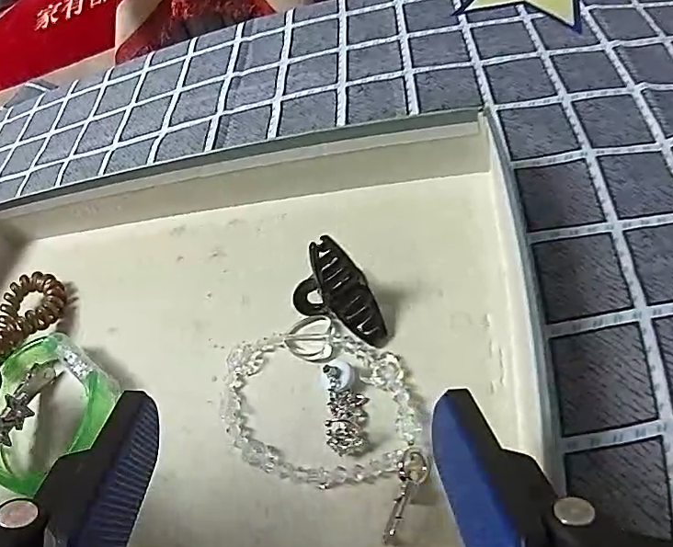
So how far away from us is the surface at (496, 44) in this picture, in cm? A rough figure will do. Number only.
31
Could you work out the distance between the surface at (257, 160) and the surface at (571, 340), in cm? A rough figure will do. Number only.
16
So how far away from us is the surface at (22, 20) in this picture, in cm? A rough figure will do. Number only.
95
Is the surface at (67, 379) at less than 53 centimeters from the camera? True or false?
True
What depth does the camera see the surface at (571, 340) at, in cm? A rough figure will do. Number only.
19
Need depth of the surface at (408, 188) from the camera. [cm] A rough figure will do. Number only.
25
